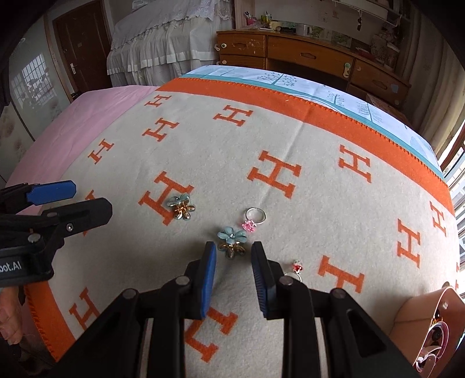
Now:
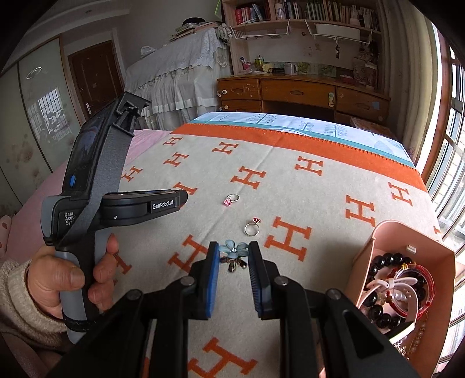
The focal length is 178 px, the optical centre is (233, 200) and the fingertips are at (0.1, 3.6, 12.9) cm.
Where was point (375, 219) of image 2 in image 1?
[420, 257]
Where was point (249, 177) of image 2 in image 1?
[277, 174]
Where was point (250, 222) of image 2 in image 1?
[288, 268]
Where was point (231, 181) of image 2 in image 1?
[248, 177]
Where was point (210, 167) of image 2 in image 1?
[212, 146]
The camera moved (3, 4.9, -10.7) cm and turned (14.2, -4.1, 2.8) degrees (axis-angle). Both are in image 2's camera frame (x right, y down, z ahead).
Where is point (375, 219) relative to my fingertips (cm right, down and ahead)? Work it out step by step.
In image 1: (420, 257)
Lens distortion: too large to triangulate
Depth ≈ 17.8 cm
Right of the camera ≈ 18.9 cm
Down from the camera ≈ 2.5 cm
From the fingertips = (right, down, depth) - fingertips = (18.9, 2.5, 17.8) - (0.1, 3.6, 12.9) = (18.8, -1.1, 4.9) cm
Would closing now pinch that exact spot? no
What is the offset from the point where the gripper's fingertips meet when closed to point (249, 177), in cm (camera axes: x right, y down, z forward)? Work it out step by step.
In image 1: (277, 174)
Lens distortion: small
With the camera's turn undone = (277, 174) rotated by (-14.2, 4.1, -2.8) degrees = (290, 216)
Shift in x = 290 - 249 = 41 px
Pixels from centre = 290 - 233 = 57 px
Depth = (focal length * move right - pixels from centre * move ahead) / shift = (178 * 3 - 57 * (-10.7)) / 41 = (534 - (-609.9)) / 41 = 1143.9 / 41 = 27.9 cm
Right of the camera = (x - centre x) * depth / focal length = (249 - 233) * 27.9 / 178 = 2.5 cm
Down from the camera = (y - centre y) * depth / focal length = (177 - 200) * 27.9 / 178 = -3.6 cm
From the fingertips = (right, down, depth) - fingertips = (2.5, -3.6, 27.9) - (0.1, 3.6, 12.9) = (2.4, -7.2, 15.0) cm
Would closing now pinch that exact spot? no
